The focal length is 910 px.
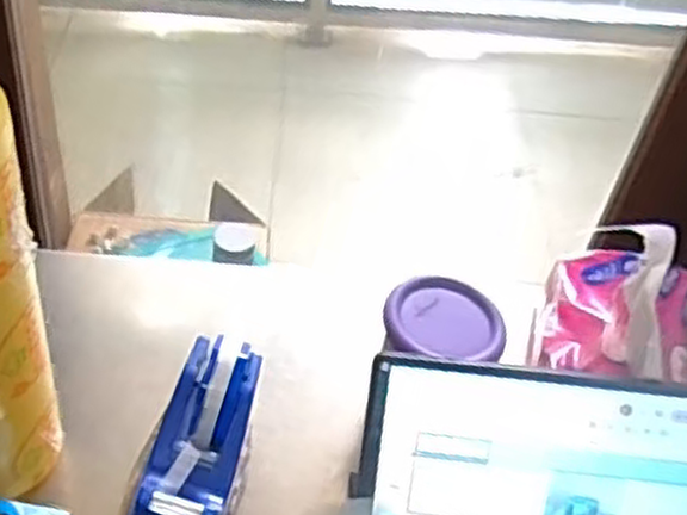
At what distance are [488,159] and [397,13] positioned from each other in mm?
623

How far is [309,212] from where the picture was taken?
6.749ft

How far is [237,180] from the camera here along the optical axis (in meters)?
2.14

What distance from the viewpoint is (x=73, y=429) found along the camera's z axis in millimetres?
725

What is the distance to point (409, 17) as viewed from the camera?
2.58 m

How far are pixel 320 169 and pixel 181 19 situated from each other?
2.180 ft

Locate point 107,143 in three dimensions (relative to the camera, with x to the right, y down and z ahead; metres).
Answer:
(-0.608, -0.293, 2.285)

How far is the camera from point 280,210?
6.870ft

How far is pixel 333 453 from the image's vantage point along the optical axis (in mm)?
708

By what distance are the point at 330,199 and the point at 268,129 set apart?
0.838ft

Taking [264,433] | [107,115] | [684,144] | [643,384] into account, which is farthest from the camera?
[107,115]

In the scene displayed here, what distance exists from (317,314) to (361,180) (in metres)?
1.22

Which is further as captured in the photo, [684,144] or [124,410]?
[684,144]

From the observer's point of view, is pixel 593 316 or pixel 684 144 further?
pixel 684 144

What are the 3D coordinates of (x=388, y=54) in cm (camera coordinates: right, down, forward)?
(11.3, -56.2, 257.6)

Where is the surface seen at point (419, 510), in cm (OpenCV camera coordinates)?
(4.9, 17.2, 62.7)

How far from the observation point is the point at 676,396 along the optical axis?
0.62 m

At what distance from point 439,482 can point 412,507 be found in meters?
0.03

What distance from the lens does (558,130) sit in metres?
2.31

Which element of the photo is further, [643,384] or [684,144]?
[684,144]

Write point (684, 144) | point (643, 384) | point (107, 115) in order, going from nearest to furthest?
point (643, 384) → point (684, 144) → point (107, 115)

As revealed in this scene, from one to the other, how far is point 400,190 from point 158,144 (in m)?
0.69

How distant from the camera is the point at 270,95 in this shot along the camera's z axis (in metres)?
2.16
